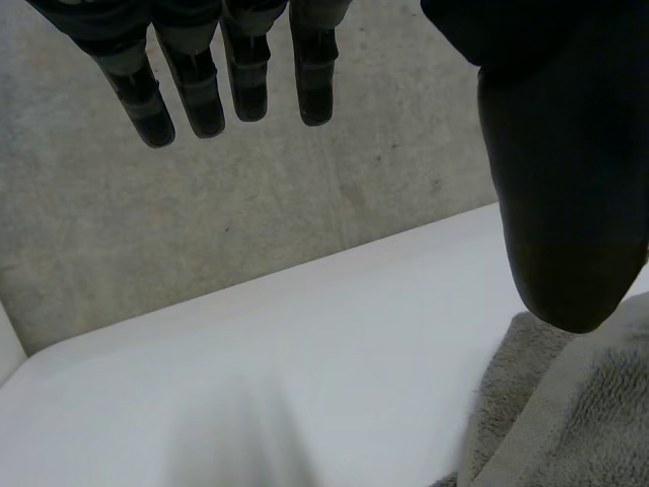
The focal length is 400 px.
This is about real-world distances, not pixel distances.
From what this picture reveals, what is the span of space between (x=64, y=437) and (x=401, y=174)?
65.4cm

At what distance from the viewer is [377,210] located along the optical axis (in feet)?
2.560

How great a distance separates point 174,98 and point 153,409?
18.56 inches

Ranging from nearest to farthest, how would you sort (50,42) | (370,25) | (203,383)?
(203,383) < (50,42) < (370,25)

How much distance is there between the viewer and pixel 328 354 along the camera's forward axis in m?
0.417

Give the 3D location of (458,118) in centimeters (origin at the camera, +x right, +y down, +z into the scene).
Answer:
(26.8, -25.9, 79.7)

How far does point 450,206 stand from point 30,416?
755mm

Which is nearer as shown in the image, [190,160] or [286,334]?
[286,334]

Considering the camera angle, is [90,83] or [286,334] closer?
[286,334]

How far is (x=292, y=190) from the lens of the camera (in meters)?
0.722

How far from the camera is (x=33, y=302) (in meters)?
0.630

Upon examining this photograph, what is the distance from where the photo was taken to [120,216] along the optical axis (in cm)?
64.4

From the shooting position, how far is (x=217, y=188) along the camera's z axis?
2.236 feet

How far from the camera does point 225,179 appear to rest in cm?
68.3

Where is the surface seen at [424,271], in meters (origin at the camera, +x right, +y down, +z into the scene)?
(0.142, 0.035, 0.571)

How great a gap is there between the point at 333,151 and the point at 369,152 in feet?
0.239

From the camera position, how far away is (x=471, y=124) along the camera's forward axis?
807 mm
